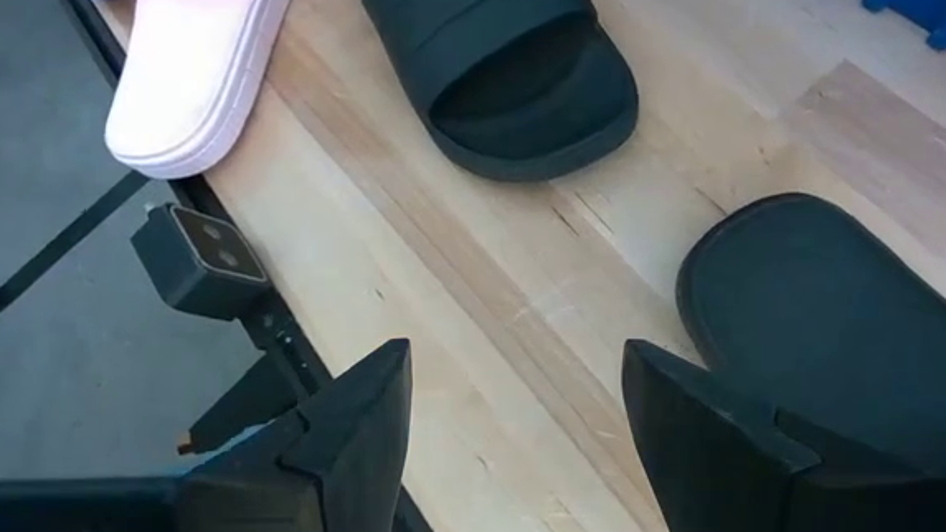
**Question:** For an observer opposite the camera and looking at it, does the dark slide near column 824, row 331 appear to the right of the black slide near column 509, row 63?
**Answer:** no

**Question:** Does a push to the left in the image carry the black slide near column 509, row 63 toward or away from the dark slide near column 824, row 331?
**Answer:** away from

**Question:** If the dark slide near column 824, row 331 and the pink slide near column 208, row 19 swapped places, would the dark slide near column 824, row 331 end up closer to the camera than it is now?
**Answer:** no

**Question:** If this photo were printed on thin paper and viewed from the front, which side would the pink slide near column 208, row 19 be on, right or left?
**Answer:** left

